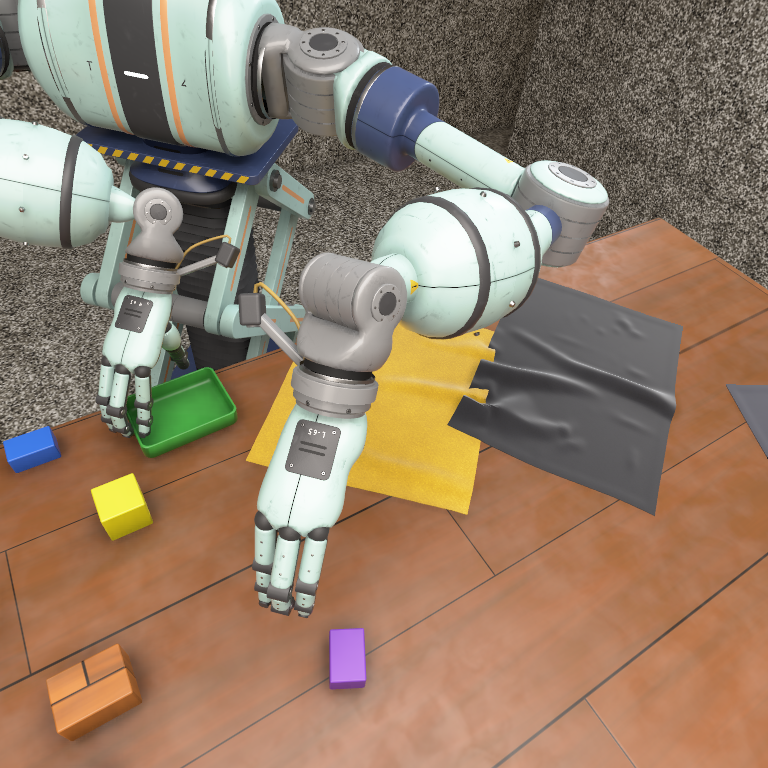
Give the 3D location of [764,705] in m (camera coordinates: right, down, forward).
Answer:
(0.378, 0.319, 0.572)

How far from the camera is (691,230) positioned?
208.0 cm

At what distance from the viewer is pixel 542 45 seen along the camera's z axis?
235.6 centimetres

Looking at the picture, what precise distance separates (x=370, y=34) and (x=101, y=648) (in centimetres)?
245.6

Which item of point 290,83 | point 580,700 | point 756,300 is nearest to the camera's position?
point 580,700

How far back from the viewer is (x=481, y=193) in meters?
0.455

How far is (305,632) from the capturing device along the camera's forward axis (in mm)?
581

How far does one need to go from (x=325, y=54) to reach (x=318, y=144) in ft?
6.575

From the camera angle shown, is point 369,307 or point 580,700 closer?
point 369,307

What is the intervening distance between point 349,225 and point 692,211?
1277mm

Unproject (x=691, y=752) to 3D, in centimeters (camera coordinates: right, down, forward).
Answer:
(28.8, 34.5, 53.9)

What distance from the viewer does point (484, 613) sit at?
1.996 ft

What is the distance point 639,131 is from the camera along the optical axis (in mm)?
2121

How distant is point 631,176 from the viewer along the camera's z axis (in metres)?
2.213

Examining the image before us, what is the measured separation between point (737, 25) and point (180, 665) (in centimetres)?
218.7

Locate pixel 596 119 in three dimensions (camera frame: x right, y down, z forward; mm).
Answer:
(833, -1037, 2259)

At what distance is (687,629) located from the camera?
2.019 ft

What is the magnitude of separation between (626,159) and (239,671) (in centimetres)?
227.3

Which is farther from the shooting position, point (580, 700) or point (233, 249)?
point (233, 249)

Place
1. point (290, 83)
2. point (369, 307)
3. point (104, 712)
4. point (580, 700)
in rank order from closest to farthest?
point (369, 307), point (104, 712), point (580, 700), point (290, 83)

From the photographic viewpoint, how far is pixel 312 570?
1.399ft

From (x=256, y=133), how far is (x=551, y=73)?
2.042 m
